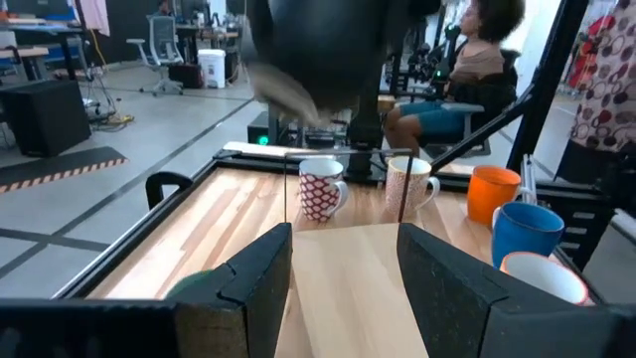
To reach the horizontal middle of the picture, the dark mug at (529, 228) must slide left.
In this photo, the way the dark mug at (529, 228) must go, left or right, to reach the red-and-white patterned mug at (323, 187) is left.
